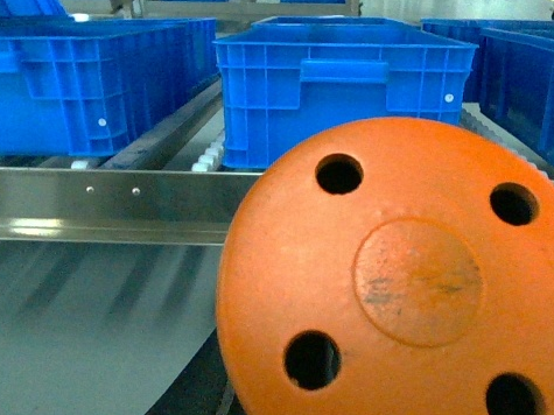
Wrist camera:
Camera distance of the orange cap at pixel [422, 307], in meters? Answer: 0.071 meters
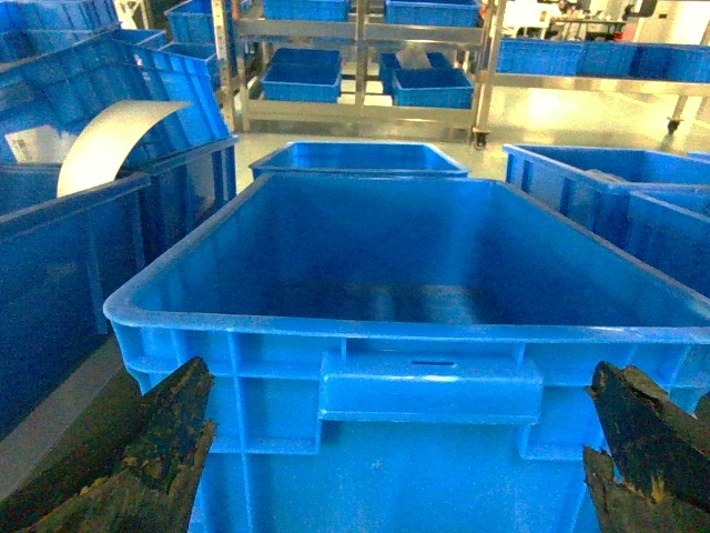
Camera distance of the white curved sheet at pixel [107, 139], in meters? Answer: 0.523 meters
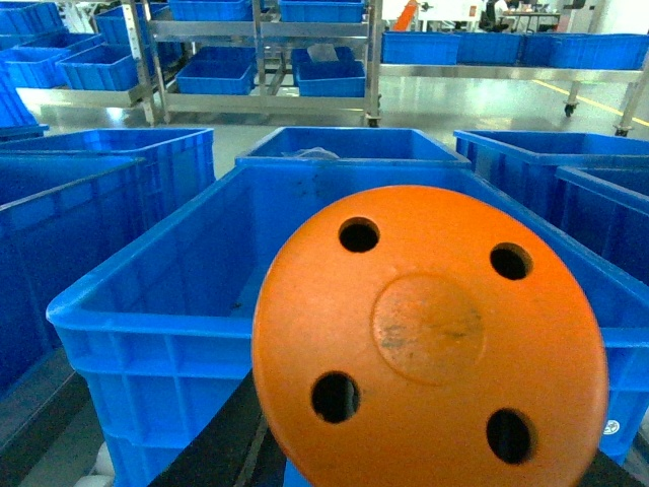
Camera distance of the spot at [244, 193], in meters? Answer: 0.558 meters
